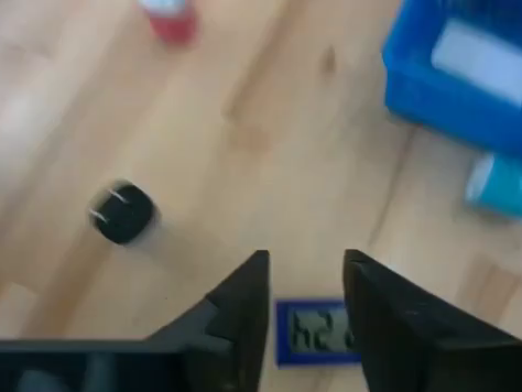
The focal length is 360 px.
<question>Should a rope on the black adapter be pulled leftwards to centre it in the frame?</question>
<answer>no</answer>
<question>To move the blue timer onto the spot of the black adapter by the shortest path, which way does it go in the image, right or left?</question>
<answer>left</answer>
